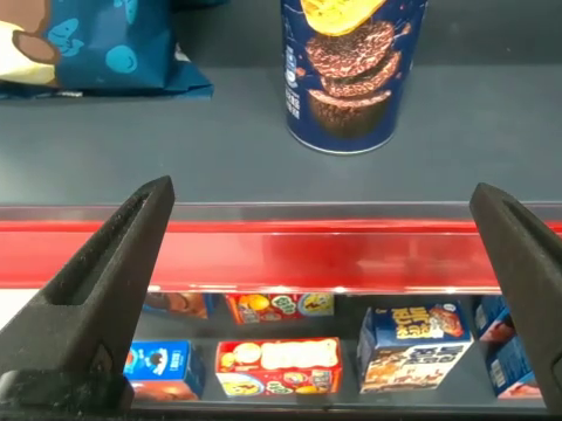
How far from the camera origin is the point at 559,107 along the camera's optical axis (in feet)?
0.763

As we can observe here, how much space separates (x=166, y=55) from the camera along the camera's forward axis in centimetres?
25.2

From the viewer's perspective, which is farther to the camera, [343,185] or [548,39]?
[548,39]

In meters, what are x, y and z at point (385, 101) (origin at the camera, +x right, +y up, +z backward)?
(0.053, 0.055, -0.190)

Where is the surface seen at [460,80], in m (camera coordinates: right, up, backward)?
(0.122, 0.089, -0.256)

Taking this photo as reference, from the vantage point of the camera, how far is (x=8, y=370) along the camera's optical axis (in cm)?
6.6

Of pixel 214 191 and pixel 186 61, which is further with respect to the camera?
pixel 186 61

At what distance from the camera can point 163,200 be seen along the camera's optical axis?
0.117m

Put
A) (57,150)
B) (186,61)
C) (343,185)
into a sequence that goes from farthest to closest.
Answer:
(186,61) > (57,150) > (343,185)

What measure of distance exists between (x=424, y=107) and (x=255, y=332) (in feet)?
1.372

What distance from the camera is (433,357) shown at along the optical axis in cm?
41.2

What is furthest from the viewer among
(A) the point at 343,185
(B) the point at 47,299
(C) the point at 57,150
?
(C) the point at 57,150

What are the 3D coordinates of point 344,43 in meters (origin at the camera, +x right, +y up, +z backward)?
(0.028, 0.073, -0.167)

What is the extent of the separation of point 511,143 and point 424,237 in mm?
84

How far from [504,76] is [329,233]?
17.7 centimetres

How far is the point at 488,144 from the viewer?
21.3 cm

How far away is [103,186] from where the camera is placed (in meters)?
0.207

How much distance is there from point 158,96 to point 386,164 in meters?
0.157

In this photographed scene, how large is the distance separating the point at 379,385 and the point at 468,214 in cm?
35.9

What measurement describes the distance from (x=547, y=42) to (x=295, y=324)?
0.440 meters

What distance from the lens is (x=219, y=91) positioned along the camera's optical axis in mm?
258

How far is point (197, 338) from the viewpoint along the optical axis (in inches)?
21.80

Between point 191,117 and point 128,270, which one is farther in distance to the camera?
point 191,117
